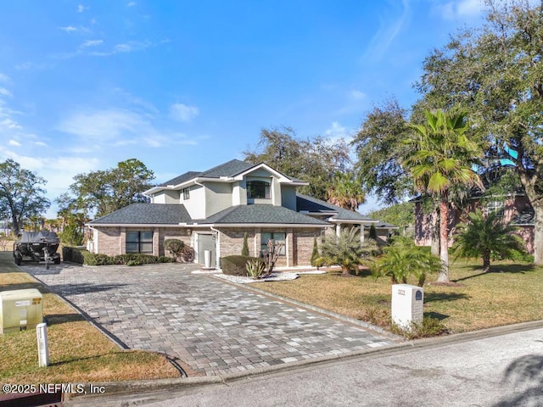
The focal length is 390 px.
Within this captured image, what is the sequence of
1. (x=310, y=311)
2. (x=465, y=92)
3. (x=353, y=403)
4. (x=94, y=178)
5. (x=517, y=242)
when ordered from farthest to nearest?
(x=94, y=178)
(x=465, y=92)
(x=517, y=242)
(x=310, y=311)
(x=353, y=403)

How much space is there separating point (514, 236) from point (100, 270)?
24093 millimetres

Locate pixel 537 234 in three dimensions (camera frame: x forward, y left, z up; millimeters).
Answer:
(25734, -17755, -2067)

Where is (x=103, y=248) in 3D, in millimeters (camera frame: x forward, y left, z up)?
(26625, 11631, -3076)

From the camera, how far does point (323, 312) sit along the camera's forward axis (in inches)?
467

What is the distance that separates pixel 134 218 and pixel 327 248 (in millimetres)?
15030

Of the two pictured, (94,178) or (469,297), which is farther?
(94,178)

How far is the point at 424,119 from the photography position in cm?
2731

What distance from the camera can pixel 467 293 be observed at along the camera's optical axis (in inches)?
594

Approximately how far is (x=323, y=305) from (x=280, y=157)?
38768 millimetres

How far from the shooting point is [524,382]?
6.52 meters

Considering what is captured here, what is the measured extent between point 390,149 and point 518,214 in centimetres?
1309

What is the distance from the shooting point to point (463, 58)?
2595cm

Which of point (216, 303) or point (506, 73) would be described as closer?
point (216, 303)

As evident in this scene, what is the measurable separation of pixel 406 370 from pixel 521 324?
216 inches

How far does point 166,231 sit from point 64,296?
47.9ft

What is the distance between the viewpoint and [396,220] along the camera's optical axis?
78.7 m

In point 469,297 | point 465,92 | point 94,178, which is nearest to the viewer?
point 469,297

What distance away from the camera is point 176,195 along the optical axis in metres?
33.8

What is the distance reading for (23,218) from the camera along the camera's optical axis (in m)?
65.5

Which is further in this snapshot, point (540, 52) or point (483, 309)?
point (540, 52)

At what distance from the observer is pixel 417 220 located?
4203 cm

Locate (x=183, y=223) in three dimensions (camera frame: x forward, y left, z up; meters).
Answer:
(28.58, 6.51, -1.48)
